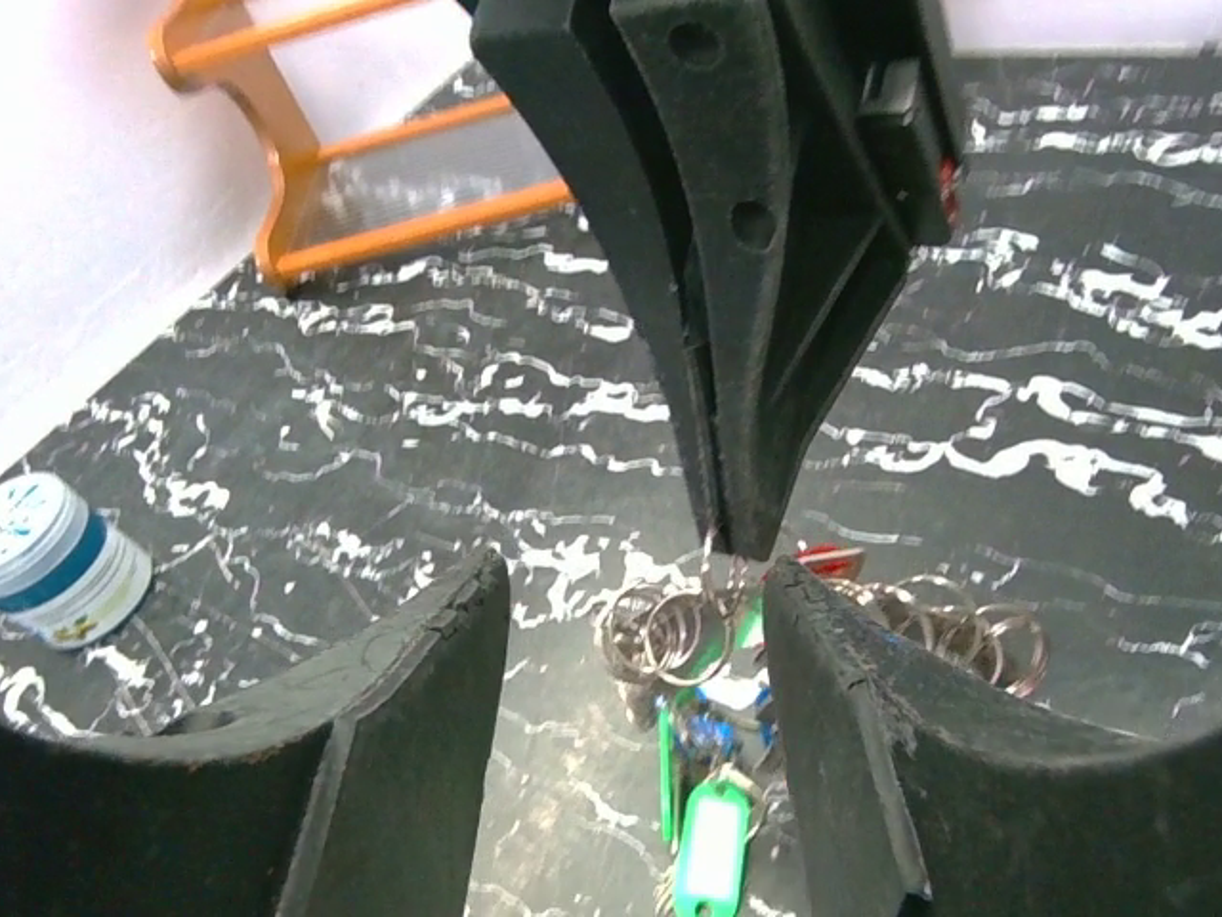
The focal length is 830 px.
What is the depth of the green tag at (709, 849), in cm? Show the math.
Physical size ≈ 2.3 cm
Edge pixels: (679, 845), (746, 854)
Size in the image = √((746 − 679)² + (854 − 845)²) = 68 px
Distance from the camera = focal length × physical size ÷ size in the image = 830 × 2.3 ÷ 68 = 28.1 cm
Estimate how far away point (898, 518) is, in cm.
36.3
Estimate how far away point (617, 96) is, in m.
0.132
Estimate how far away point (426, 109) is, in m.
0.776
